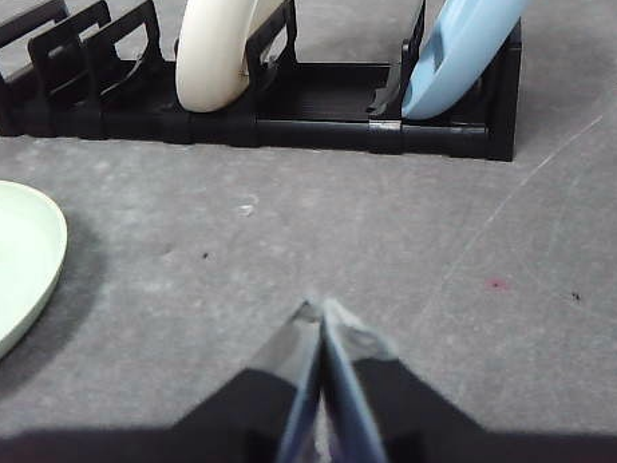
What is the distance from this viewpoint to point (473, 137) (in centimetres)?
38.9

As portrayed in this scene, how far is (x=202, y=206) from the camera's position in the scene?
38.6 centimetres

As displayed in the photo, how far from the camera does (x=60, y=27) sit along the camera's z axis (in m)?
0.464

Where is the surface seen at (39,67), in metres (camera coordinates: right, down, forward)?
(-0.203, -0.124, 0.458)

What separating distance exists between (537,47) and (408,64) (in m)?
0.171

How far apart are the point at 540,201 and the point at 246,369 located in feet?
0.975

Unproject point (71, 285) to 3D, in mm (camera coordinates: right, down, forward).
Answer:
(-130, 29, 338)

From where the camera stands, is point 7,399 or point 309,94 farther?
point 309,94

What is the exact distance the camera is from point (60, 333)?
1.018ft

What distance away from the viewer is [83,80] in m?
0.508

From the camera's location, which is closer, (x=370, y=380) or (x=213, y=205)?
(x=370, y=380)

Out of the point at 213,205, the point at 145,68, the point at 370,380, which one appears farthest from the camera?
the point at 145,68

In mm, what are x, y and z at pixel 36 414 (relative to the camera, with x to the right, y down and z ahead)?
(-118, 79, 272)

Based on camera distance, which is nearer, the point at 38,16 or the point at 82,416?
the point at 82,416

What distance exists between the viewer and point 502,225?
1.114 feet

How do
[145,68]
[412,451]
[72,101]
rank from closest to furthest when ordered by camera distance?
[412,451] → [72,101] → [145,68]

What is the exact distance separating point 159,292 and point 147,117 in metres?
0.180

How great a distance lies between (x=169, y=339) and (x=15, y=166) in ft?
0.779

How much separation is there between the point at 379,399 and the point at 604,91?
1.447 feet

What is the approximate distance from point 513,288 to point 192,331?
0.526 ft

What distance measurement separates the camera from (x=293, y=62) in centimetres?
51.1

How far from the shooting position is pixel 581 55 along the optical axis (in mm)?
506

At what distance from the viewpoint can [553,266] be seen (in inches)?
12.14
